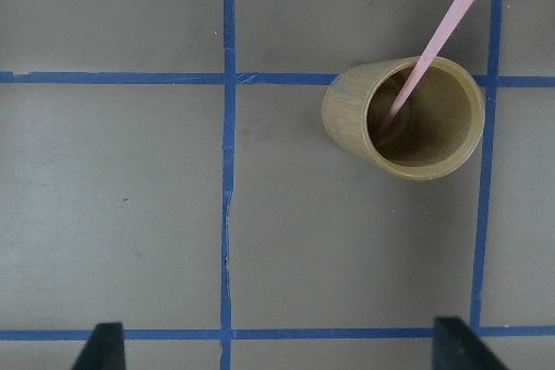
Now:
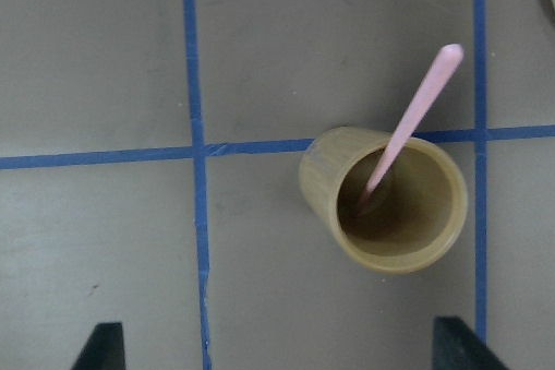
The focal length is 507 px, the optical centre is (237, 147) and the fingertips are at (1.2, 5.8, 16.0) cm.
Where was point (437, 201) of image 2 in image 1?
[455, 123]
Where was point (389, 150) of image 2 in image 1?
[419, 65]
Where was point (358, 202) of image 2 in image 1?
[381, 129]
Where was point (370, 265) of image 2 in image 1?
[395, 172]
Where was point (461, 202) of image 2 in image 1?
[479, 120]
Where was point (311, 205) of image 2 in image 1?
[332, 135]
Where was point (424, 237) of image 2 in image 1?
[442, 154]
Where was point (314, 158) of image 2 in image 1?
[340, 88]
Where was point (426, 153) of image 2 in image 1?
[451, 73]
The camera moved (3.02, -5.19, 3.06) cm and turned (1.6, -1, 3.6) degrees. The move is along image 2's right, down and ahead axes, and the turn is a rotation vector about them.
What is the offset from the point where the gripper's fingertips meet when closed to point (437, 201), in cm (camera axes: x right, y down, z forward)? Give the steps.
In image 1: (455, 123)
Lens distortion: small
Without the rotation = (455, 123) rotated by (-1.6, 1, -3.6) degrees = (464, 123)
Shift in y = 123 - 201 = -78 px
Pixels from centre = 123 - 147 = -24 px
Depth = (focal length * move down - pixels from centre * move ahead) / shift = (507 * (-5.19) - (-24) * 3.06) / (-78) = (-2631.33 - (-73.44)) / (-78) = -2557.89 / (-78) = 32.8 cm
Right of the camera = (x - centre x) * depth / focal length = (437 - 237) * 32.8 / 507 = 12.9 cm
Down from the camera = (y - centre y) * depth / focal length = (201 - 147) * 32.8 / 507 = 3.5 cm
From the fingertips = (right, down, depth) - fingertips = (12.9, 3.5, 32.8) - (1.2, 5.8, 16.0) = (11.7, -2.3, 16.8) cm
Between the fingers? no
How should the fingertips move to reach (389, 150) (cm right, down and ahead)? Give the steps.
In image 1: (419, 65)
Lens distortion: small
Without the rotation = (419, 65) rotated by (-1.6, 1, -3.6) degrees = (423, 67)
Shift in y = 67 - 150 = -83 px
Pixels from centre = 67 - 147 = -80 px
Depth = (focal length * move down - pixels from centre * move ahead) / shift = (507 * (-5.19) - (-80) * 3.06) / (-83) = (-2631.33 - (-244.8)) / (-83) = -2386.53 / (-83) = 28.8 cm
Right of the camera = (x - centre x) * depth / focal length = (389 - 237) * 28.8 / 507 = 8.6 cm
Down from the camera = (y - centre y) * depth / focal length = (150 - 147) * 28.8 / 507 = 0.2 cm
From the fingertips = (right, down, depth) - fingertips = (8.6, 0.2, 28.8) - (1.2, 5.8, 16.0) = (7.4, -5.6, 12.8) cm
Between the fingers? no
